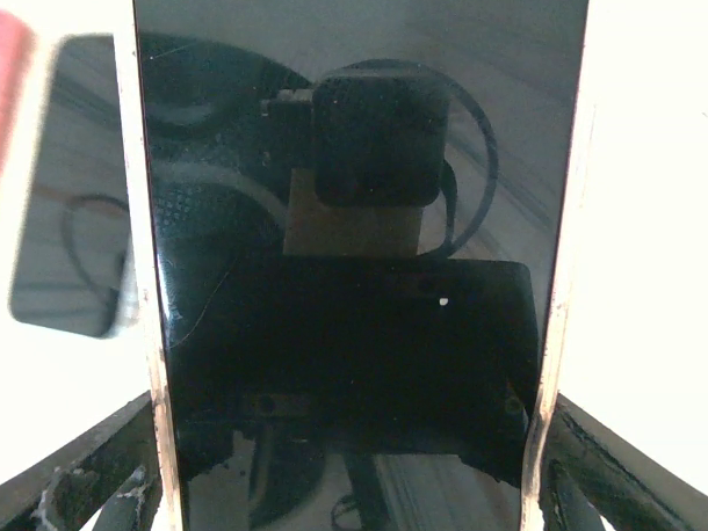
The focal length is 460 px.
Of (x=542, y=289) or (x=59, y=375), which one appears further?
(x=59, y=375)

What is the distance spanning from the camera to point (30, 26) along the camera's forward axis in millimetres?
245

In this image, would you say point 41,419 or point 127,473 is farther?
point 41,419

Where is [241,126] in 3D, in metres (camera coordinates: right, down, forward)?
(-0.018, -0.023, 0.074)

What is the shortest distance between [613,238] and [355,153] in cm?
13.6

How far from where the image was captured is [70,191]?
0.719 feet

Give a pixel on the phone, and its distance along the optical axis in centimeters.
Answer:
(359, 276), 7.9 centimeters

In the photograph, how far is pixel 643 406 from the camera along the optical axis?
16.2 cm

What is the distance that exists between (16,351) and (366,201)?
0.230 meters

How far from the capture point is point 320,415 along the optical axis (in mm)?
85

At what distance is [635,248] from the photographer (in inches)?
6.64

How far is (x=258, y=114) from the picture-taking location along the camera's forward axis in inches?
2.88

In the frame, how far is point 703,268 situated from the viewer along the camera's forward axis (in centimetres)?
16.3

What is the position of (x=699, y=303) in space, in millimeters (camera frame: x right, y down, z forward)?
(121, 13, 162)

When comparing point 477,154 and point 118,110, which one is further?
point 118,110

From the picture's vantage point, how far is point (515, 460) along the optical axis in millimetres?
87

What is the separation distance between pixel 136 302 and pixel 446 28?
0.619 feet

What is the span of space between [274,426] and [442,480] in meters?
0.034
